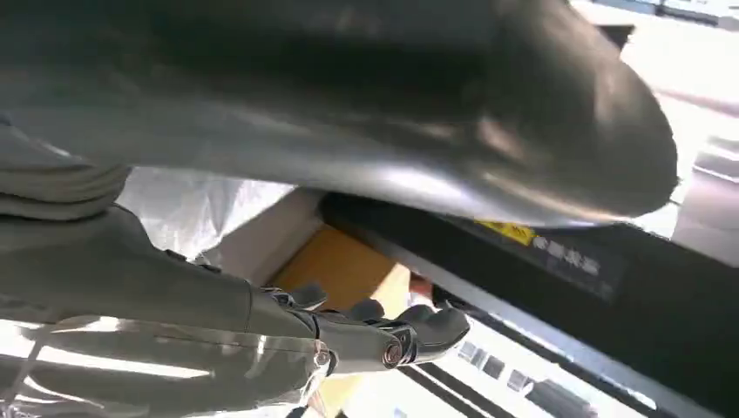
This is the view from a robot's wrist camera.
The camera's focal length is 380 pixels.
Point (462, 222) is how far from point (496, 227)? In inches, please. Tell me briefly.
1.5 inches

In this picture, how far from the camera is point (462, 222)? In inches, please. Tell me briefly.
17.6 inches from the camera.

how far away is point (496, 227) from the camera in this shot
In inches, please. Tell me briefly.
The camera is 17.3 inches from point (496, 227).

